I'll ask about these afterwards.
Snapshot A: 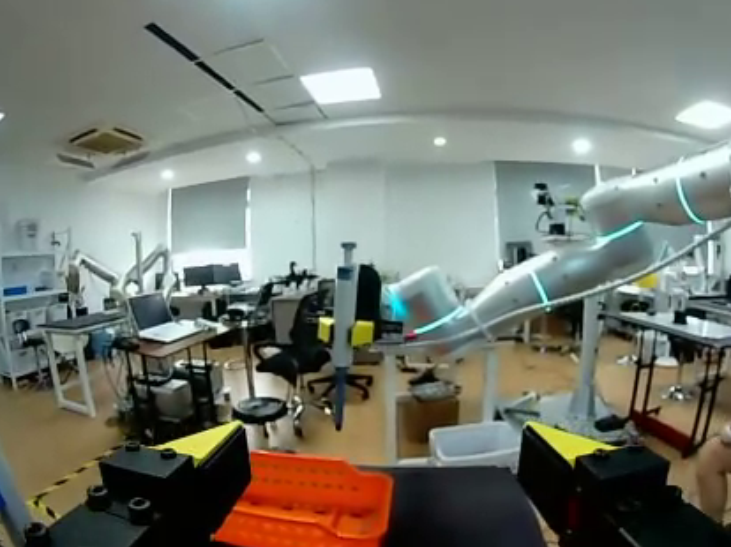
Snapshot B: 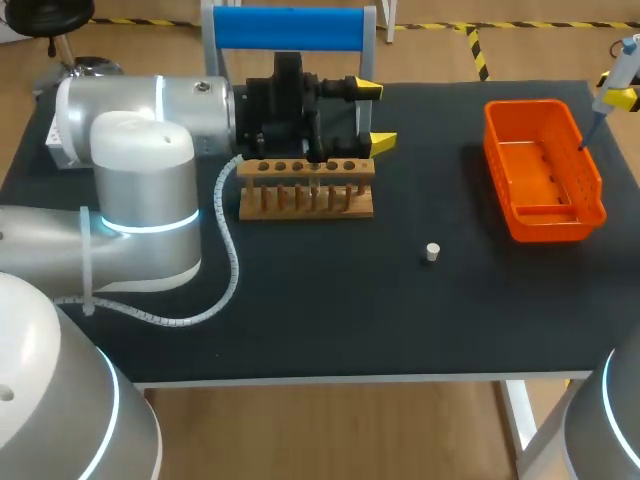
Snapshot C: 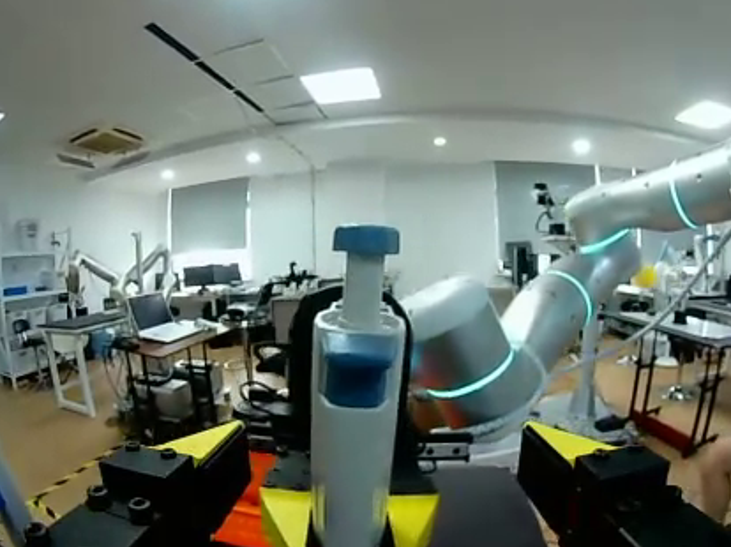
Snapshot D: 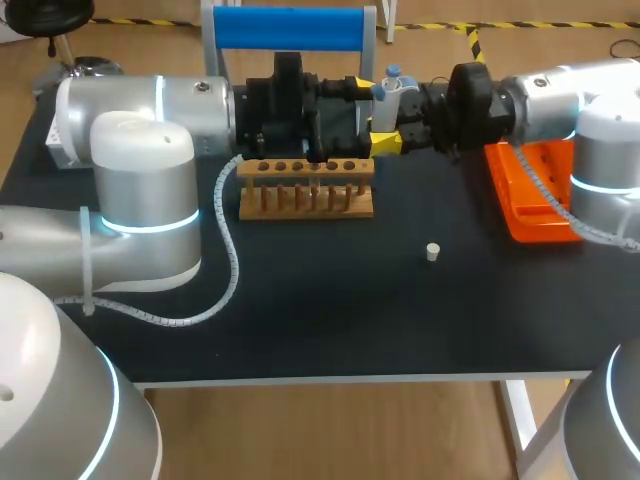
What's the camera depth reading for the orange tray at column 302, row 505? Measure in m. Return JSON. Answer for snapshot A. {"value_m": 0.51}
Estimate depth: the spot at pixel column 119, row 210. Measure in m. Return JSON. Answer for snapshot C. {"value_m": 4.92}
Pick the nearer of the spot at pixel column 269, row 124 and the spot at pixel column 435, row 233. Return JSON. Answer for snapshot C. {"value": "spot at pixel column 269, row 124"}
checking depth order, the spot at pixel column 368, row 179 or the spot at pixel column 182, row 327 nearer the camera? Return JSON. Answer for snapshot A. {"value": "spot at pixel column 182, row 327"}
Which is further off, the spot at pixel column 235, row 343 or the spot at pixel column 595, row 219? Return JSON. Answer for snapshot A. {"value": "spot at pixel column 235, row 343"}
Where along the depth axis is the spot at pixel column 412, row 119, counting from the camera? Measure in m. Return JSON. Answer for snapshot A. {"value_m": 3.54}
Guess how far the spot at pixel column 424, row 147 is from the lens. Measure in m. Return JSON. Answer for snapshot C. {"value_m": 4.52}
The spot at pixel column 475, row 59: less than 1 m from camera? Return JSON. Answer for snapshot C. {"value": false}
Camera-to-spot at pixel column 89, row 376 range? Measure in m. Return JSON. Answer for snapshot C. {"value_m": 3.21}
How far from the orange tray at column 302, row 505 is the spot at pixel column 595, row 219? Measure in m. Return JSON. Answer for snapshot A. {"value_m": 0.69}
